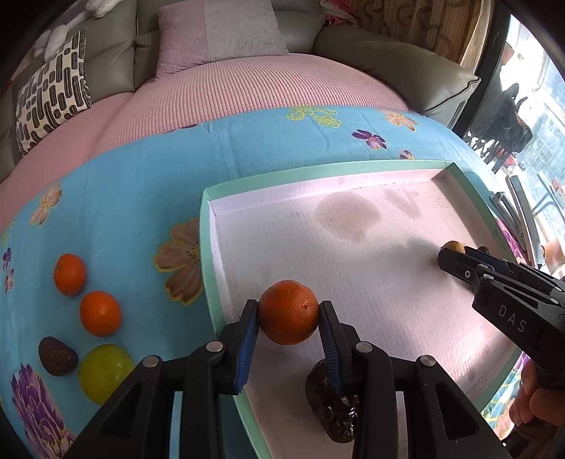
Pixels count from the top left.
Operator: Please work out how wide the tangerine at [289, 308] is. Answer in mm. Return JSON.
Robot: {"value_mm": 31}
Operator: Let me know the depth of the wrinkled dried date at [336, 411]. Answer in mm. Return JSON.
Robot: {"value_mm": 83}
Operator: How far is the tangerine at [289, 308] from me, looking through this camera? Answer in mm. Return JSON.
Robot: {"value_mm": 102}
